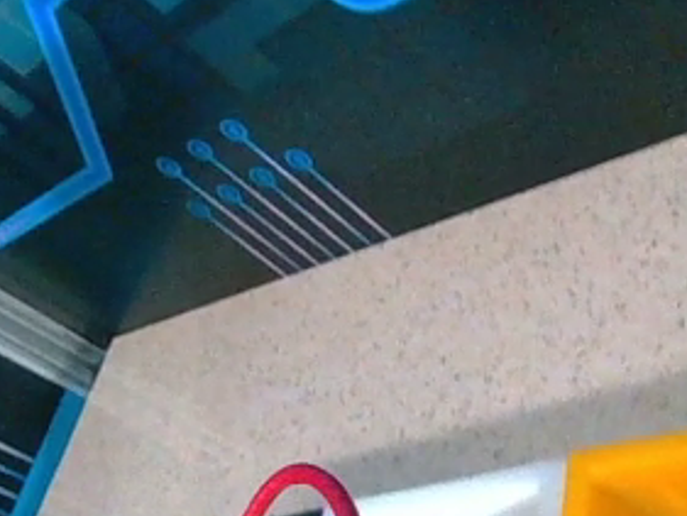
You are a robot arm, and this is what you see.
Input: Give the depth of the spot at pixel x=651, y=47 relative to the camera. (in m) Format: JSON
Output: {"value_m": 0.445}
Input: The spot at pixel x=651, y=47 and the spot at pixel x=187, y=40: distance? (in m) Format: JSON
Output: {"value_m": 0.244}
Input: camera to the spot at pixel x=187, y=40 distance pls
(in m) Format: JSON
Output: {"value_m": 0.532}
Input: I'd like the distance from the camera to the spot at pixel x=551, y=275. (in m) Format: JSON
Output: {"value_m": 0.497}
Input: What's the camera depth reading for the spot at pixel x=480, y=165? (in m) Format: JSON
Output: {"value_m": 0.546}
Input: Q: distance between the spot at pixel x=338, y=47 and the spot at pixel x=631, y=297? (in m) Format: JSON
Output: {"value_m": 0.196}
